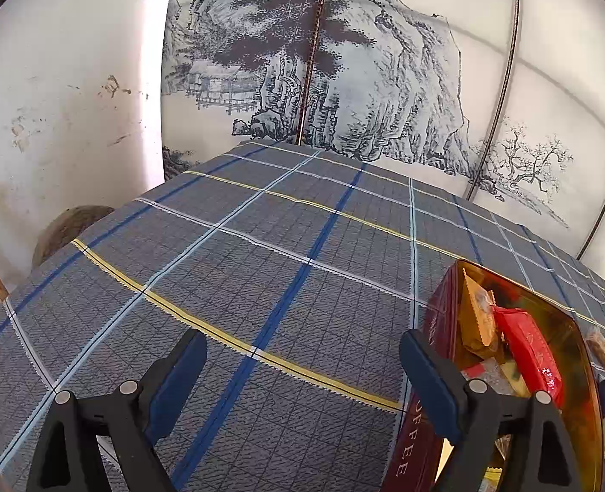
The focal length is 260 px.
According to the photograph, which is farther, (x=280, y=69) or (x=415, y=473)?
(x=280, y=69)

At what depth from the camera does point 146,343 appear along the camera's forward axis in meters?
0.146

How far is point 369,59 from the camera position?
508 millimetres

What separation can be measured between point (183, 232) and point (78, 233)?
23.00 inches

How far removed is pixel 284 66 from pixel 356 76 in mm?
185

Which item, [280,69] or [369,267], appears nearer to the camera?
[369,267]

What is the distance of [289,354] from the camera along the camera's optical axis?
0.162m

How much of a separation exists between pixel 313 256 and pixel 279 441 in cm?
17.0

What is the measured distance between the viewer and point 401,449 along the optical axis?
10.5 cm

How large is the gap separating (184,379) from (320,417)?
8.9cm

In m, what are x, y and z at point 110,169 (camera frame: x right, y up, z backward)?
(-0.637, 0.263, -0.679)

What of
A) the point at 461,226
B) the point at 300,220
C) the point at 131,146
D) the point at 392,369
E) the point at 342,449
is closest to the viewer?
the point at 342,449

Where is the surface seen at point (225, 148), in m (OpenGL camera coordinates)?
(-0.231, 0.296, -0.738)

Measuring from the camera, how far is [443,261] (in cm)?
28.3

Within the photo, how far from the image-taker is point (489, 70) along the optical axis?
1.383ft

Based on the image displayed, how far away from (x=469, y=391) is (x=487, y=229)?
0.447 meters

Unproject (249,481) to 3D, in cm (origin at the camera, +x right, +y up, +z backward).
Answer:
(-2.7, -11.8, -9.1)

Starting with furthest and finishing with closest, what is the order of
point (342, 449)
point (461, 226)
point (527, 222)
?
point (527, 222) > point (461, 226) > point (342, 449)

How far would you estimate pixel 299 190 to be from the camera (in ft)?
1.225

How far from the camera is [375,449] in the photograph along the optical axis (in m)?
0.113

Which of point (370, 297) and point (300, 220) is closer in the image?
point (370, 297)

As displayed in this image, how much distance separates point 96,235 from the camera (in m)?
0.225

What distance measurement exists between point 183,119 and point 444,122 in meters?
0.756
